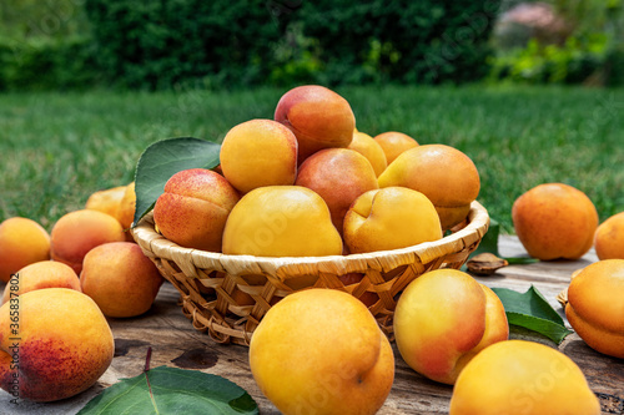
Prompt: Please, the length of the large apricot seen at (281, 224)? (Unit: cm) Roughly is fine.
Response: 5

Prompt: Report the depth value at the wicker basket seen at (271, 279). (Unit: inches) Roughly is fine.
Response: 14

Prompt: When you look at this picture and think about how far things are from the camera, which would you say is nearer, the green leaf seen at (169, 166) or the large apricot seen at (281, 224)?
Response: large apricot

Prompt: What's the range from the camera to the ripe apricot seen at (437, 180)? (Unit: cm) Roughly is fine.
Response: 43

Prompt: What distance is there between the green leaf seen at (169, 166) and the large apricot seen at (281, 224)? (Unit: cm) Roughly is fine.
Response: 10

